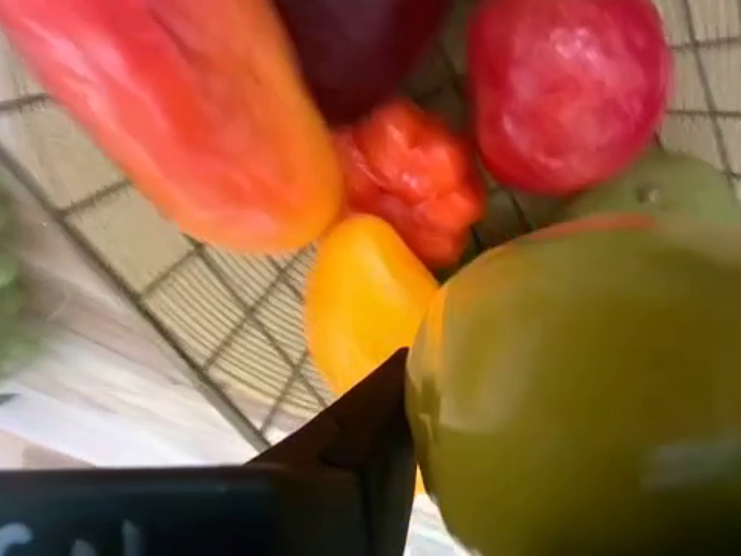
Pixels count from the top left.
- State whether the red apple @ (570,56) appears left or right of the gripper.
- Easy: right.
- Up or down, in the image from the gripper's camera, to point the fingers at the red apple @ (570,56)?
- Looks like up.
- What depth does the camera see the red apple @ (570,56) at?
- 164mm, roughly.
